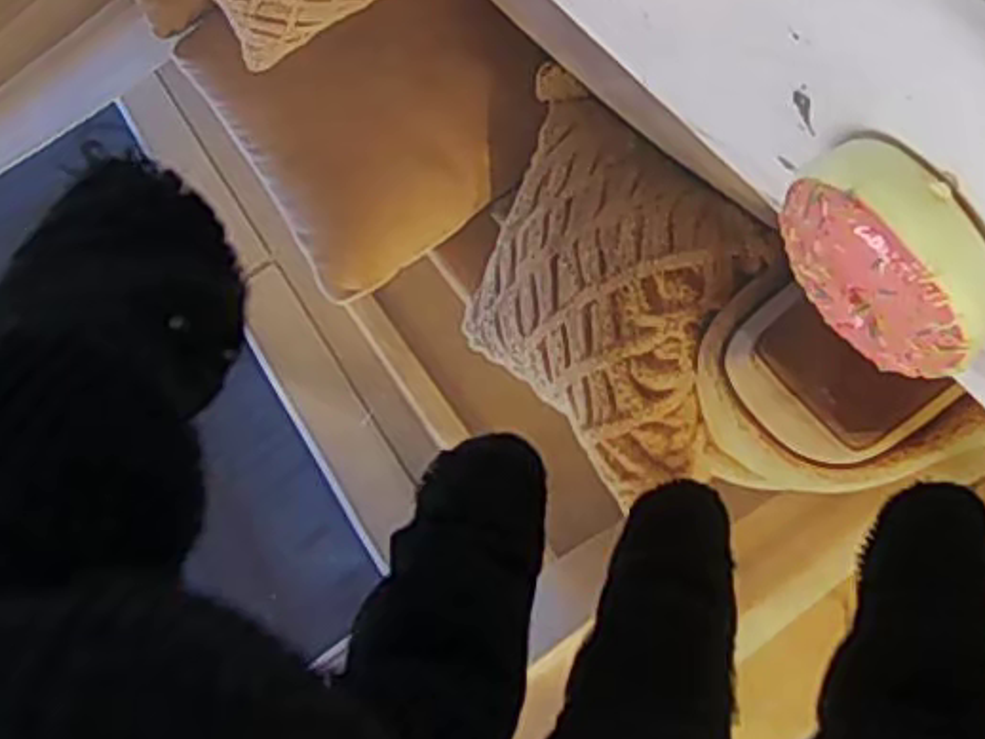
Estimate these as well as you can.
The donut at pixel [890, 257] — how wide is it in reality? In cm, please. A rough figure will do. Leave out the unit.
7
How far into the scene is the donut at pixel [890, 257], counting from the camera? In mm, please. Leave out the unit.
306
